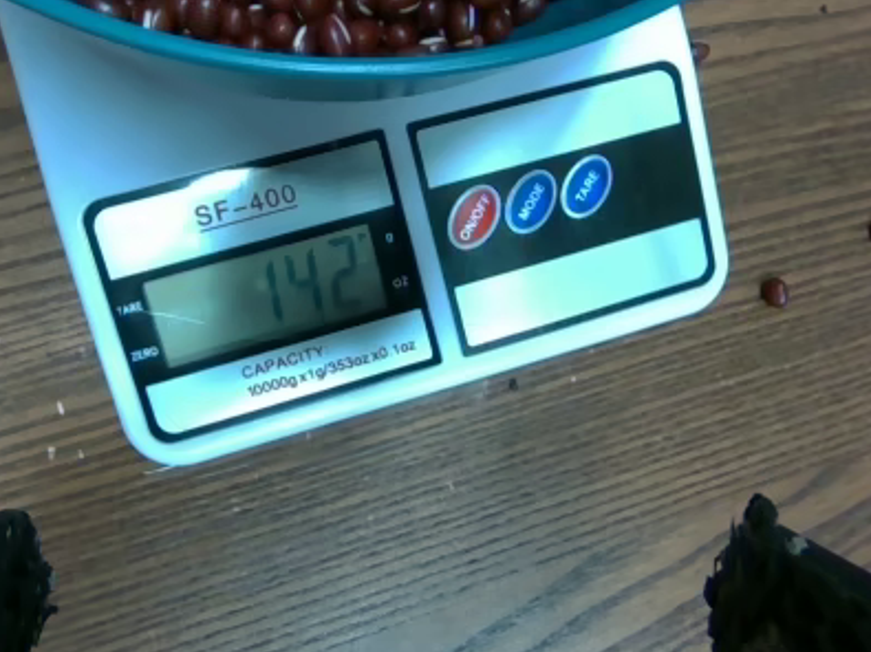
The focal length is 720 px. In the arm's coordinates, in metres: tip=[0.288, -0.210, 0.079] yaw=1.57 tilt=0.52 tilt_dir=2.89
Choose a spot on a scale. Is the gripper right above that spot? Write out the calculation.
Scale: pixel (338, 254)
Going straight down, the gripper lands at: (345, 449)
Error right in the picture ≈ -0.004 m
Error up in the picture ≈ 0.048 m
Picture right, in the arm's axes = (cos(yaw), sin(yaw)) = (cos(1.57), sin(1.57)) = (0.001, 1.000)
Picture up, in the arm's axes = (-sin(yaw), cos(yaw)) = (-1.000, 0.001)
Move = error right × picture right + error up × picture up = -0.004 × (0.001, 1.000) + 0.048 × (-1.000, 0.001) = (-0.048, -0.004) m
Goal = tip + move = (0.288, -0.210) + (-0.048, -0.004) = (0.240, -0.214) m
Distance to move = √((-0.048)² + (-0.004)²) = 0.048 m
Lined up (within 0.02 m)? 0.048 ≥ 0.02, so no
